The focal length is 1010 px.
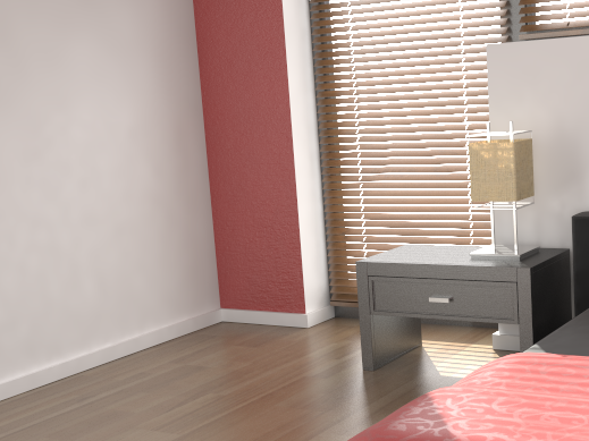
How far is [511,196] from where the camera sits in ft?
11.6

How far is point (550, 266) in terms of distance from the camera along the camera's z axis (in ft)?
11.6

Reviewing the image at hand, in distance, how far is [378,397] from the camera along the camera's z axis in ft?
11.4

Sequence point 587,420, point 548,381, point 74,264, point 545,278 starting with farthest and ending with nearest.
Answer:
point 74,264
point 545,278
point 548,381
point 587,420

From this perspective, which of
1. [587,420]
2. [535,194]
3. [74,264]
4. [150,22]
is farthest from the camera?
[150,22]

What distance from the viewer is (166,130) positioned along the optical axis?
459 centimetres

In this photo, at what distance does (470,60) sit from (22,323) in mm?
2077

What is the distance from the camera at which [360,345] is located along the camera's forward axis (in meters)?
4.21

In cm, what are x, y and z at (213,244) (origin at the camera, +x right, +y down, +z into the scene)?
(-38, 12, 486)

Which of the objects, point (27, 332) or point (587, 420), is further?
point (27, 332)

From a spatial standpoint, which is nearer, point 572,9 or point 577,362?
point 577,362

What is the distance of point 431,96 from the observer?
14.1 feet

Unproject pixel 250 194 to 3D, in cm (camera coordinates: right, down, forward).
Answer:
(-20, -12, 470)

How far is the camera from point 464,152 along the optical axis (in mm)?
4245

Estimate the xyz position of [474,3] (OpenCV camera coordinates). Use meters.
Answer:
(0.75, -0.89, 4.14)

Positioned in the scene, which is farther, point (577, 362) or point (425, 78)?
point (425, 78)

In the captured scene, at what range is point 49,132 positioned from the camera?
404cm

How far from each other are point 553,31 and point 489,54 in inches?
13.8

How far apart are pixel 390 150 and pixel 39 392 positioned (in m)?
1.82

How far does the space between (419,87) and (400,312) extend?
43.9 inches

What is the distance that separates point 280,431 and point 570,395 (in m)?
1.20

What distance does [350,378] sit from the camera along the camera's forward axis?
374 cm

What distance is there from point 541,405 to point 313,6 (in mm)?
2853
